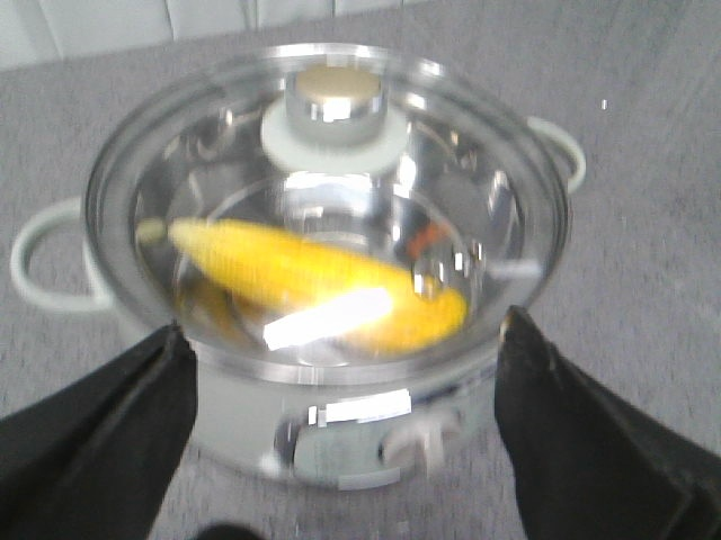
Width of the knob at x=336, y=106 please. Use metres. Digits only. 0.044
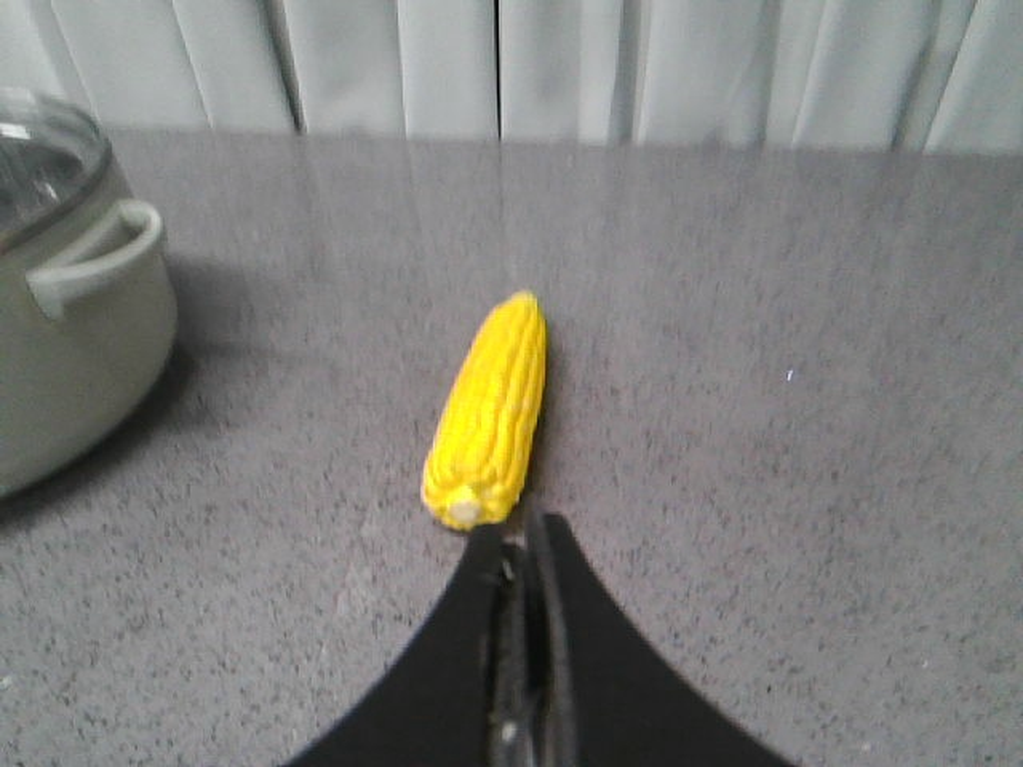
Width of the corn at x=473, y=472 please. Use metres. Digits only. 0.046
